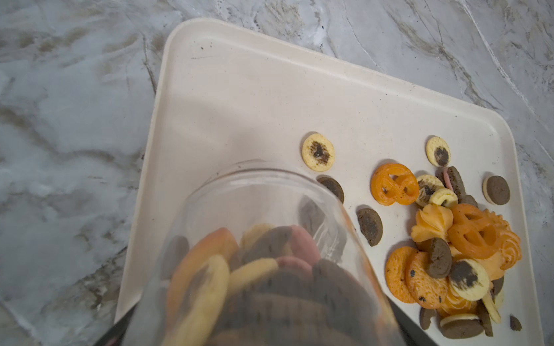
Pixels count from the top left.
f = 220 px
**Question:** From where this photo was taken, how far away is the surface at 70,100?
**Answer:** roughly 13.8 cm

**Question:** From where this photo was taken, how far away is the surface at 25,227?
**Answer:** roughly 12.0 cm

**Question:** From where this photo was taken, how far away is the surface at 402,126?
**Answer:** roughly 23.3 cm

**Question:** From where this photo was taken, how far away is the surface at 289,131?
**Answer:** roughly 18.6 cm

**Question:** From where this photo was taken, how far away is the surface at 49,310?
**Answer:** roughly 11.8 cm

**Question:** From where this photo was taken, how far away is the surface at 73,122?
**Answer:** roughly 13.7 cm

